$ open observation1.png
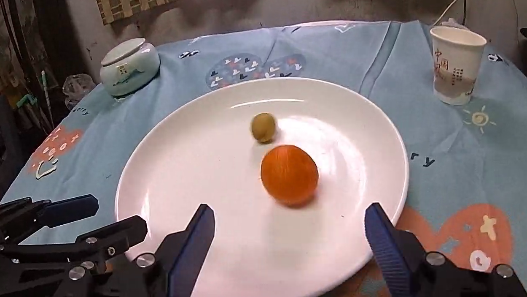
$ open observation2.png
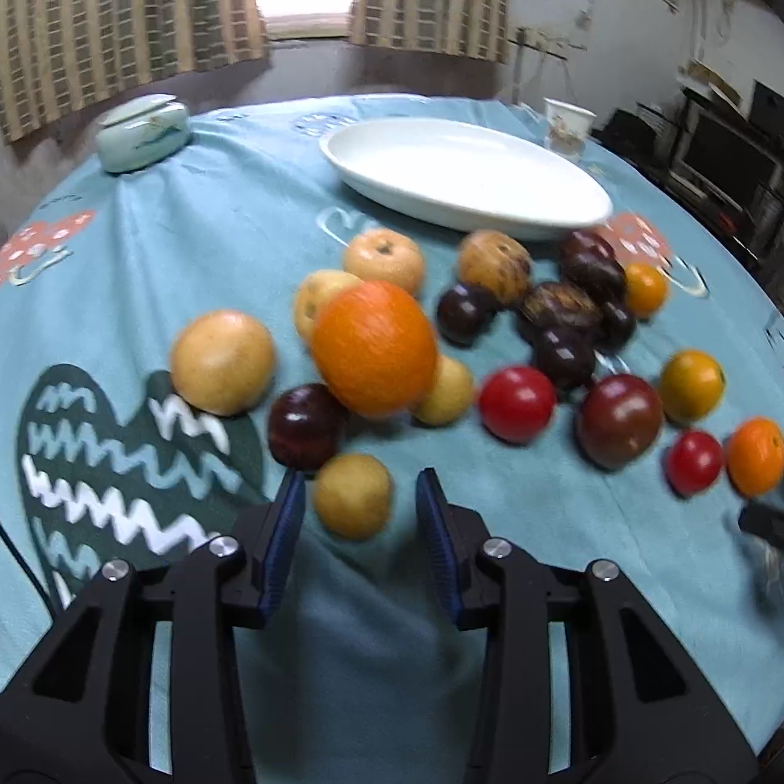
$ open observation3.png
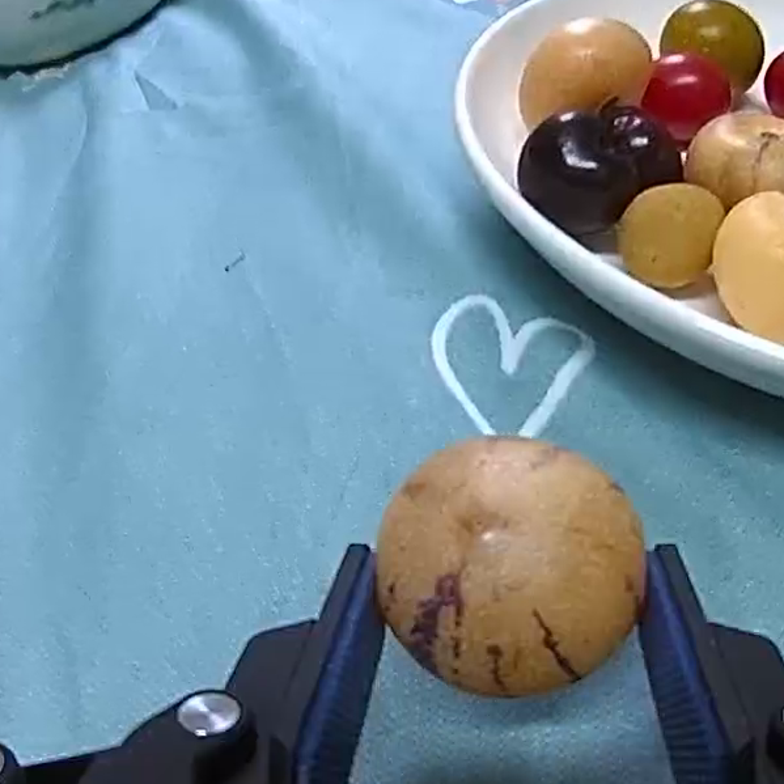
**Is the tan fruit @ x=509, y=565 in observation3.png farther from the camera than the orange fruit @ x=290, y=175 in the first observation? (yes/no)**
No

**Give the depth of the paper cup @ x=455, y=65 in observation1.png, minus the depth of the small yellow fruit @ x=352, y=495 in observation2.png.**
132 millimetres

